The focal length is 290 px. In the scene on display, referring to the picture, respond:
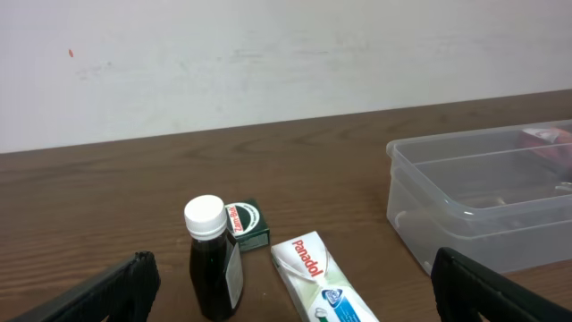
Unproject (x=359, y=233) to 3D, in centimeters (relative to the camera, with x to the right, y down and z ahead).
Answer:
(8.3, 8.3, 34.0)

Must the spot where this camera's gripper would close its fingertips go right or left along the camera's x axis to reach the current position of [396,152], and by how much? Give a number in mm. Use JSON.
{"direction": "right", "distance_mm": 111}

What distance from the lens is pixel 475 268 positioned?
7.6cm

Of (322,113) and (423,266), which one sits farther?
(322,113)

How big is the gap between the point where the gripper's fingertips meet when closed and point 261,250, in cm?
23.5

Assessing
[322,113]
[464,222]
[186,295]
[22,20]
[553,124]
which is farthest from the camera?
[322,113]

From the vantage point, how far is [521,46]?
0.676 m

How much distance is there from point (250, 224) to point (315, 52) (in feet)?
1.297

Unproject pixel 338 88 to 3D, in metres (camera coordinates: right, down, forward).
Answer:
(0.106, -0.158, 0.623)

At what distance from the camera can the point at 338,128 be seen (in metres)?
0.600

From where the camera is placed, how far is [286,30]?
0.545 m

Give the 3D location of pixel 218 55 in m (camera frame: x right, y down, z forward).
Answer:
(-0.131, -0.197, 0.540)

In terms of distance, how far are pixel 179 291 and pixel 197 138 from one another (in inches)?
13.73

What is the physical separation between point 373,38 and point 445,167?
0.372 m

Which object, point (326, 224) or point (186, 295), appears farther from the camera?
point (326, 224)

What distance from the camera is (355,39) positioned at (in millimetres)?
582

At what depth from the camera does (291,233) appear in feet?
1.124

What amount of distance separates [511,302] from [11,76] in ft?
2.256

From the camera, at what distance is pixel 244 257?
12.32 inches

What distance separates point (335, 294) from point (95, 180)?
16.22 inches

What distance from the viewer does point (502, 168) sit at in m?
0.340

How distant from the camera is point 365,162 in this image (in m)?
0.479

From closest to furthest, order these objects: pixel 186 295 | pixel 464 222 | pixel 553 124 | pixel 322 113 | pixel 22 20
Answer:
pixel 464 222, pixel 186 295, pixel 553 124, pixel 22 20, pixel 322 113

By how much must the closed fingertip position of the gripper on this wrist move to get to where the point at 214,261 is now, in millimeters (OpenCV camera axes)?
(-54, 41, 122)

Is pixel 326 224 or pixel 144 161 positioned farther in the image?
pixel 144 161

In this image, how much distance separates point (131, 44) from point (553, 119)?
85.6 cm

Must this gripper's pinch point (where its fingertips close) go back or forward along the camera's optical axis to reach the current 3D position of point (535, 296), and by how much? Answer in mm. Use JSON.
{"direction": "back", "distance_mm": 32}
